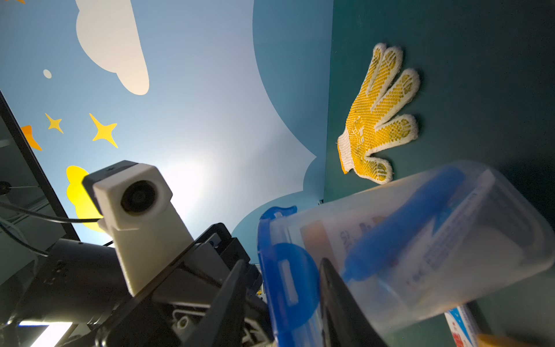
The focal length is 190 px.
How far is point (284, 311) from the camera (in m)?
0.085
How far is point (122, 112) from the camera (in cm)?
56.5
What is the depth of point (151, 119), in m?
0.574
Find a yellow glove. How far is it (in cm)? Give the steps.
Location: (375, 120)
Edge pixels: (362, 177), (403, 71)
Apparent span = √((403 - 362)² + (177 - 71)²) = 114 px
Real span ≈ 15.5 cm
Distance = focal length · real span / apparent span = 190 · 15.5 / 114 = 25.8 cm
